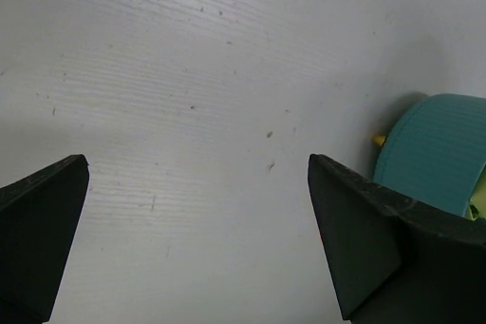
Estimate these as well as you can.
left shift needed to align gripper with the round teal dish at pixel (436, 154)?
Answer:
Nope
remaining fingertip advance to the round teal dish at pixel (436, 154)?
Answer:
78 millimeters
